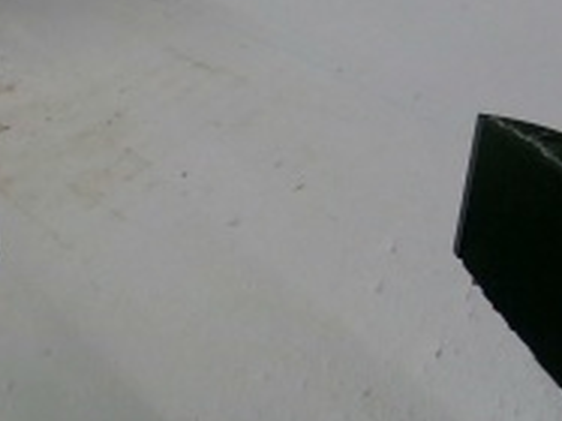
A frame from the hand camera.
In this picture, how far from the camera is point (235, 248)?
0.227 meters or so.
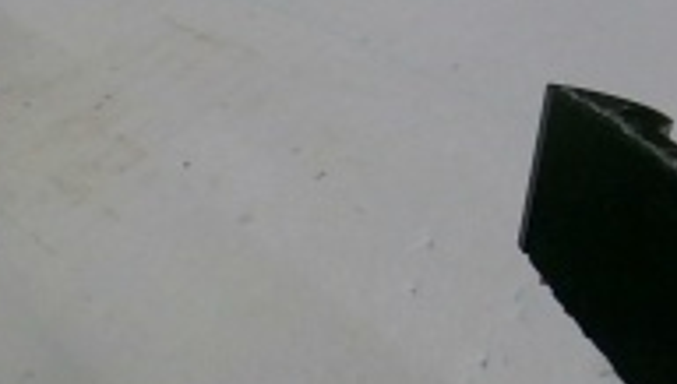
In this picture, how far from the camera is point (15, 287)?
0.205 meters or so.
